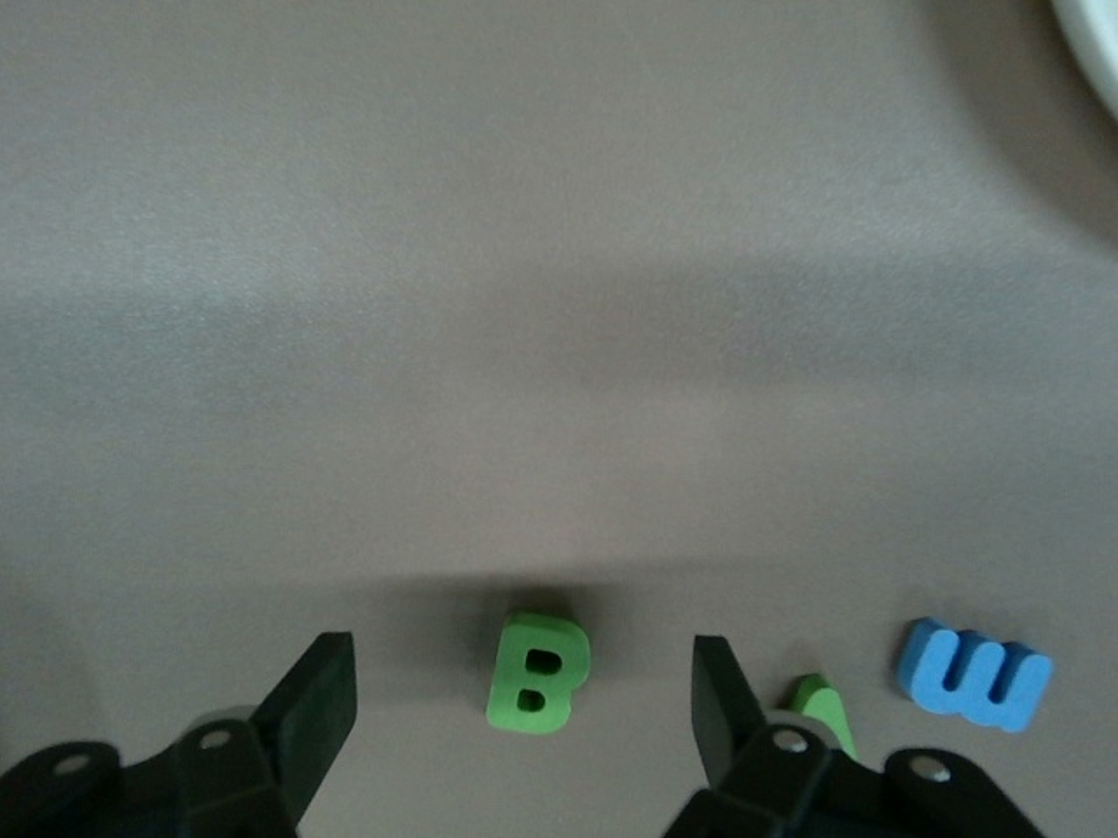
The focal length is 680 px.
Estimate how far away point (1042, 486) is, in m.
0.182
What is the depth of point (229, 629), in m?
0.184
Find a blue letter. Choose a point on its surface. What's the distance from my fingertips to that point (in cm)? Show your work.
Where the fingertips would meet: pixel (522, 682), depth: about 16.4 cm
Blue letter: pixel (973, 676), depth: about 18.4 cm
Ahead = object depth - fingertip depth = 18.4 - 16.4 = 2.0 cm
Right of the fingertips: about 12.3 cm
Down from the fingertips: about 0.7 cm
Straight-line distance = sqrt(ahead^2 + right^2 + down^2) = sqrt(2.0^2 + 12.3^2 + 0.7^2) = 12.5 cm
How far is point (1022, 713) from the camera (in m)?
0.187
